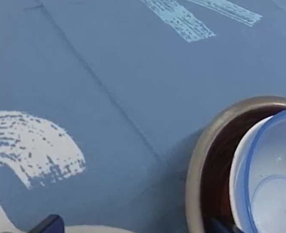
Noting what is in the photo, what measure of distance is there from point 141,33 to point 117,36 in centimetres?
2.2

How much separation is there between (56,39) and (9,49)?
1.56 inches

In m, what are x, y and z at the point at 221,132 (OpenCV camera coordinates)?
(0.040, 0.008, 0.160)

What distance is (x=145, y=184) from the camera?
19.5 centimetres

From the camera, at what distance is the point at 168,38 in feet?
0.902

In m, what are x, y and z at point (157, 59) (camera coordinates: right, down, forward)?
(0.012, -0.046, 0.257)

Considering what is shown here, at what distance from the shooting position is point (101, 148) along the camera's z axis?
0.204 m

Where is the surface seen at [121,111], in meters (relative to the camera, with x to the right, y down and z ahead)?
(-0.015, -0.003, 0.222)

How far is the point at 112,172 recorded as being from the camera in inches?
7.71

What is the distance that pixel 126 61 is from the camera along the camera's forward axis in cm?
25.0

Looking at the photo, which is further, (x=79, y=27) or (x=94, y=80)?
(x=79, y=27)

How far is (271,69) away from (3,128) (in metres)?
0.234

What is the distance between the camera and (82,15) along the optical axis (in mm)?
273

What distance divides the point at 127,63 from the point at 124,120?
0.053 metres

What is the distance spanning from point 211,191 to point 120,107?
0.330 feet

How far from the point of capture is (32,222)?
0.170 meters

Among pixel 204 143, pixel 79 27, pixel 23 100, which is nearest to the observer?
pixel 204 143

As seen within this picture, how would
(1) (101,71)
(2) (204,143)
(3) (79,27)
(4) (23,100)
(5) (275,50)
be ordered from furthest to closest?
(5) (275,50)
(3) (79,27)
(1) (101,71)
(4) (23,100)
(2) (204,143)

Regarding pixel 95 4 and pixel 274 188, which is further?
pixel 95 4

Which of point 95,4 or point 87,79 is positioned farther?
point 95,4

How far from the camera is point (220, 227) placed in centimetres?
12.6

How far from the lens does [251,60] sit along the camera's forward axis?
0.281 meters

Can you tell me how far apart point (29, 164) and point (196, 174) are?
0.343 feet
